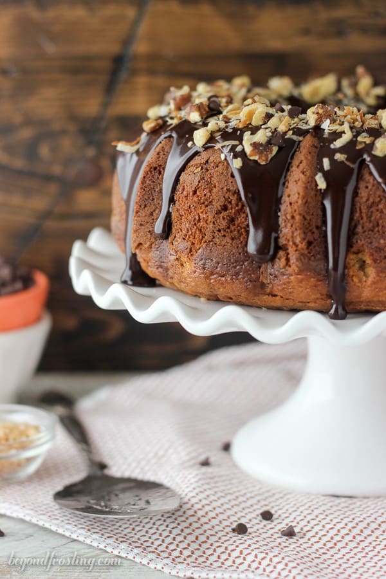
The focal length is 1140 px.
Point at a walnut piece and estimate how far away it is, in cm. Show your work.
Location: (320, 88)
Edges: (302, 96), (337, 79)
Apparent span = sqrt((337 - 302)^2 + (96 - 79)^2) = 39 px
Actual span: about 2.2 cm
Distance from the camera = focal length * actual span / apparent span = 1140 * 2.2 / 39 = 64.3 cm
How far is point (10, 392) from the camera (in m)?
0.713
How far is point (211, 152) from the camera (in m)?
0.535
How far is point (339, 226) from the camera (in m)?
0.512
